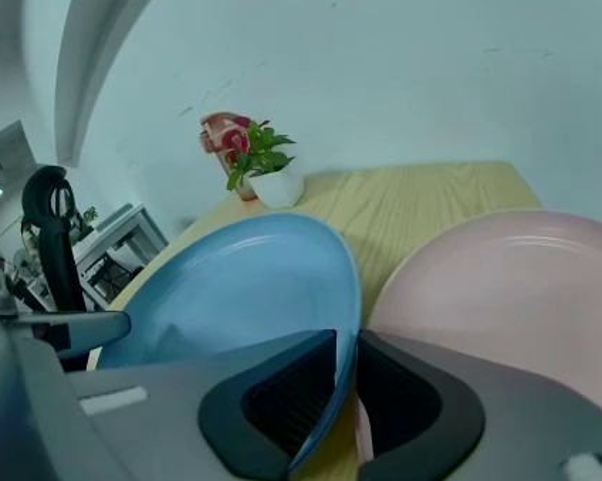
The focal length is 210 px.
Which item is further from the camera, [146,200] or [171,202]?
[146,200]

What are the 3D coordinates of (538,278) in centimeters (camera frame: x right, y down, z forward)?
(17.7, 3.4, 10.1)

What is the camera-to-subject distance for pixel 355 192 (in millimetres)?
316

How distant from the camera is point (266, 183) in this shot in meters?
0.33

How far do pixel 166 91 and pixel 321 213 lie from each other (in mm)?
589

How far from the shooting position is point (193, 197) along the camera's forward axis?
744mm

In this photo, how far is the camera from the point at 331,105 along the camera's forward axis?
0.33 metres

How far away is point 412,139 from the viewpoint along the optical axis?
0.30 metres

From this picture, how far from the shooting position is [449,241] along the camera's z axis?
144mm

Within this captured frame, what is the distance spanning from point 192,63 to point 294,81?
0.949 feet

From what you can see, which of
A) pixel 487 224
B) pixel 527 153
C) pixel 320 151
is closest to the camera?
pixel 487 224

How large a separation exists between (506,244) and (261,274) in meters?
0.21

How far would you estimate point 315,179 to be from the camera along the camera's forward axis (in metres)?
0.41

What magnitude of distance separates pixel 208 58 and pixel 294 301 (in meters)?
0.53

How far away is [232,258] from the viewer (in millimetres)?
219

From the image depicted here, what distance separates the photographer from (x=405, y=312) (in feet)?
0.44

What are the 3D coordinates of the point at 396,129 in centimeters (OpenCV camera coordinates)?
(15.3, -18.5, 30.3)

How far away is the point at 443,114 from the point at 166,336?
17.82 inches

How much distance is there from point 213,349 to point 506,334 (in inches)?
8.76

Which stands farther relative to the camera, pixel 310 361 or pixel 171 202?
pixel 171 202

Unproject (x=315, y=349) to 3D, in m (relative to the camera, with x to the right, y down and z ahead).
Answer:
(0.005, 0.047, 0.088)

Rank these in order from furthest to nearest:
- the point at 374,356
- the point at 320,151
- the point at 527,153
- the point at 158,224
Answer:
1. the point at 158,224
2. the point at 320,151
3. the point at 527,153
4. the point at 374,356

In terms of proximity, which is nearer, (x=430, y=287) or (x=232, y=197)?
(x=430, y=287)
